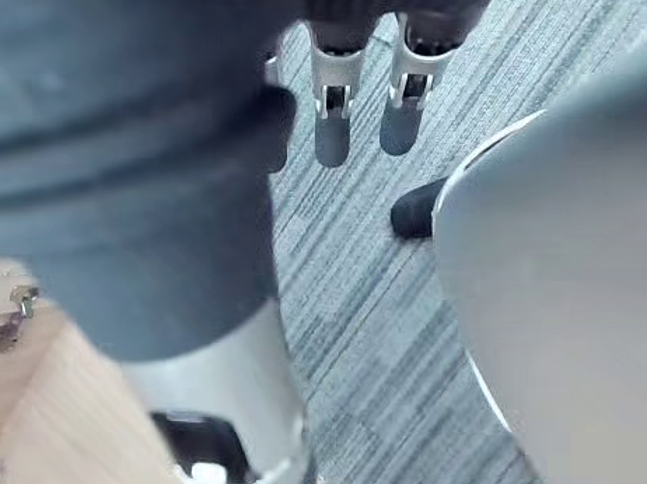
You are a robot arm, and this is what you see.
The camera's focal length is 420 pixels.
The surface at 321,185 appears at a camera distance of six hundred thirty-two millimetres.
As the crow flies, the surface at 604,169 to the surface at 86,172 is one hundred twenty-five millimetres.
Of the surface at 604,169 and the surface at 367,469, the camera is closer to the surface at 604,169.
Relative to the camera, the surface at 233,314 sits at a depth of seventy millimetres.
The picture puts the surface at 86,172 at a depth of forty-five millimetres.
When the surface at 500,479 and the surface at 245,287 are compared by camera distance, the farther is the surface at 500,479.
